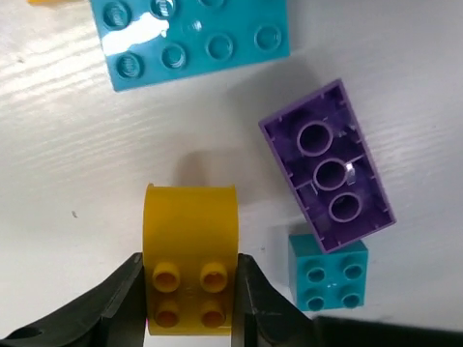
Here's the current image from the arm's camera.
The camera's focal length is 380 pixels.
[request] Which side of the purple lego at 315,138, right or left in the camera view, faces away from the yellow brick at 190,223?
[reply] right
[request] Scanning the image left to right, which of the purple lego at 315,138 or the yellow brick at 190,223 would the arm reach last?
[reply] the purple lego
